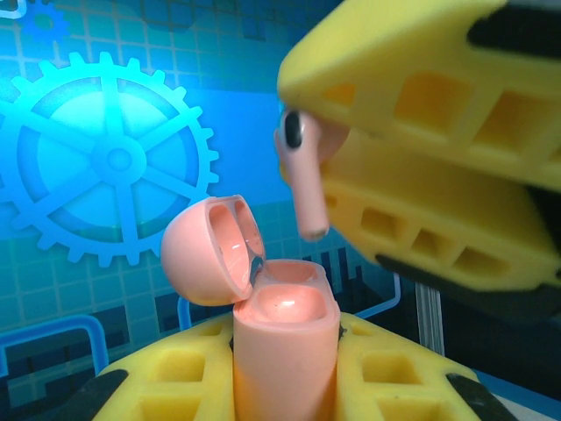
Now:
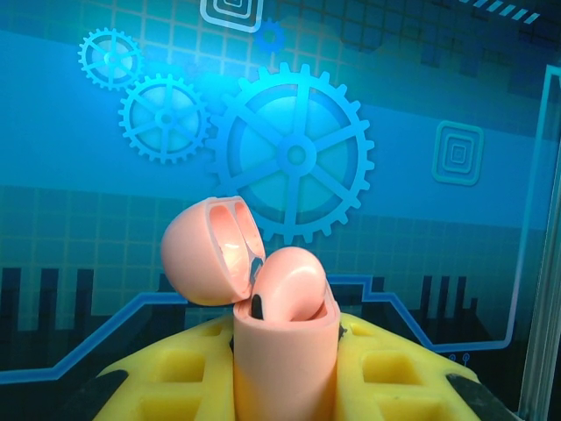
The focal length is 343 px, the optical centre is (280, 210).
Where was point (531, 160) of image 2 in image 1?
hidden
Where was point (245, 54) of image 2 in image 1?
[14, 47]
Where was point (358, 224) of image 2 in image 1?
hidden
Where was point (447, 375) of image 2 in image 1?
on the gripper
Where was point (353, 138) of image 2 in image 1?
[186, 128]
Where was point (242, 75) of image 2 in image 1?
[16, 74]
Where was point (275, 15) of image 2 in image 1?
out of view
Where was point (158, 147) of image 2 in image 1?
out of view
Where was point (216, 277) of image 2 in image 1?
moved
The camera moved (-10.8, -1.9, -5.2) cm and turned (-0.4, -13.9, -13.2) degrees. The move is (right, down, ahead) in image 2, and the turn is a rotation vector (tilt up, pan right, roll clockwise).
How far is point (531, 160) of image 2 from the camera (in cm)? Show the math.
Match in image 1: hidden, so can't triangulate
Estimated depth ≈ 70.9 cm
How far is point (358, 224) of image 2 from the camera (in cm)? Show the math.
Match in image 1: hidden, so can't triangulate
Estimated depth ≈ 60.1 cm
